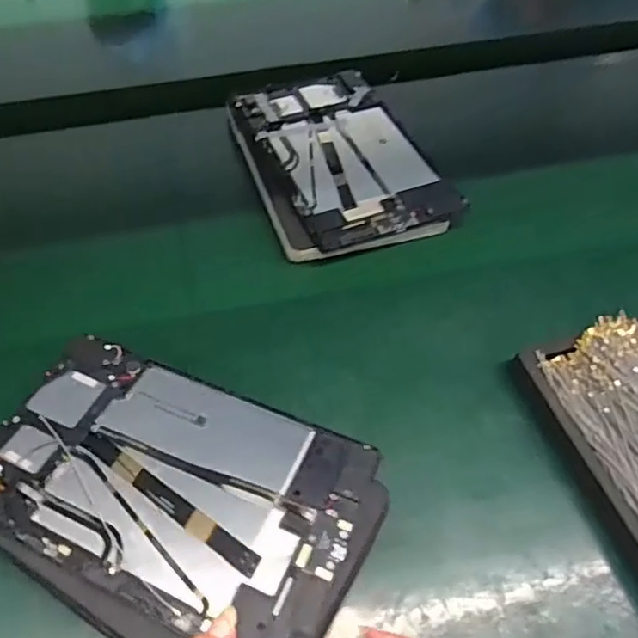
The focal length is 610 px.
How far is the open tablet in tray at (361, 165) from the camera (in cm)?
61.6
